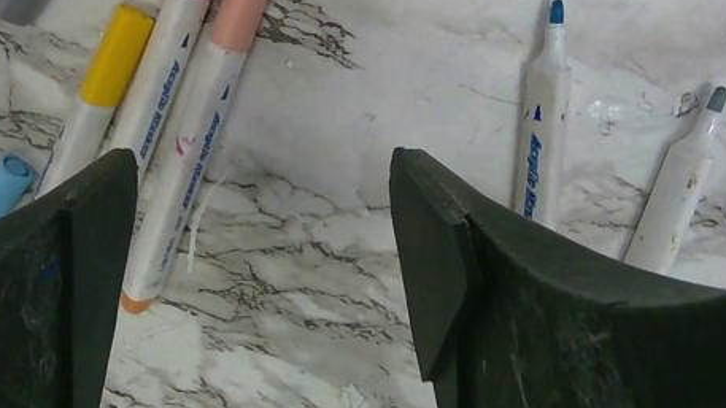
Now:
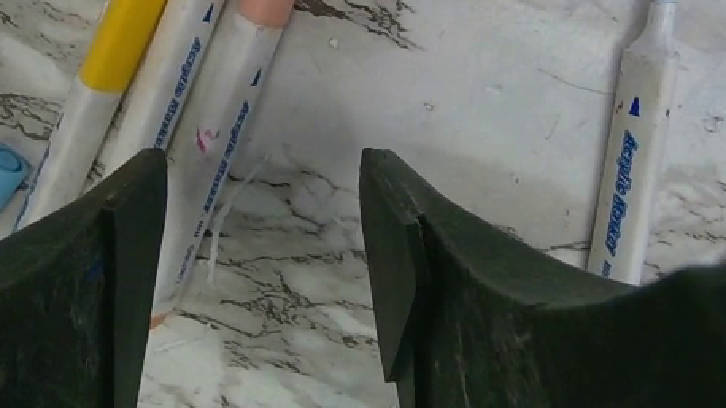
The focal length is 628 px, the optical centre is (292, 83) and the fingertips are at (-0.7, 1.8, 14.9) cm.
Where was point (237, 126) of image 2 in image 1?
[210, 134]
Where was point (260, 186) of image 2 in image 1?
[231, 187]
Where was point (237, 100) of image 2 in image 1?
[209, 112]
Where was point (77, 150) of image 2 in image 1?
[75, 157]
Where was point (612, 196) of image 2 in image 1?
[525, 189]
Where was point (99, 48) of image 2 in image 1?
[95, 71]
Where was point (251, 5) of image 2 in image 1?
[220, 33]
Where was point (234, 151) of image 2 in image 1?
[208, 156]
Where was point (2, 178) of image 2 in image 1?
[12, 182]
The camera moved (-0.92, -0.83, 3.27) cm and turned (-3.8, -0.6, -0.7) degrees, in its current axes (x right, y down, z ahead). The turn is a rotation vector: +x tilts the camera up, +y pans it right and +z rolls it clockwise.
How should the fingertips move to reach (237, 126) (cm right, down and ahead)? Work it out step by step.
In image 1: (210, 134)
Lens distortion: small
Corrected for the turn = (210, 134) rotated by (3.8, 0.6, 0.7) degrees = (217, 91)
Shift in y = 91 − 126 = -35 px
Pixels from centre = 91 − 83 = 8 px
Depth = (focal length × move down − pixels from centre × move ahead) / shift = (628 × (-0.83) − 8 × 3.27) / (-35) = (-521.24 − 26.16) / (-35) = -547.4 / (-35) = 15.6 cm
Right of the camera = (x − centre x) × depth / focal length = (237 − 292) × 15.6 / 628 = -1.4 cm
Down from the camera = (y − centre y) × depth / focal length = (126 − 83) × 15.6 / 628 = 1.1 cm
Offset = (right, down, depth) − fingertips = (-1.4, 1.1, 15.6) − (-0.7, 1.8, 14.9) = (-0.7, -0.7, 0.7) cm
Between the fingers? maybe
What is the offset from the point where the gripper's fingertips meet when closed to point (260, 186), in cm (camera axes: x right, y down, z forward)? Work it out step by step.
In image 1: (231, 187)
Lens distortion: small
Corrected for the turn = (231, 187) rotated by (3.8, 0.6, 0.7) degrees = (237, 144)
Shift in y = 144 − 186 = -42 px
Pixels from centre = 144 − 83 = 61 px
Depth = (focal length × move down − pixels from centre × move ahead) / shift = (628 × (-0.83) − 61 × 3.27) / (-42) = (-521.24 − 199.47) / (-42) = -720.71 / (-42) = 17.2 cm
Right of the camera = (x − centre x) × depth / focal length = (260 − 292) × 17.2 / 628 = -0.9 cm
Down from the camera = (y − centre y) × depth / focal length = (186 − 83) × 17.2 / 628 = 2.8 cm
Offset = (right, down, depth) − fingertips = (-0.9, 2.8, 17.2) − (-0.7, 1.8, 14.9) = (-0.2, 1.0, 2.3) cm
Between the fingers? no
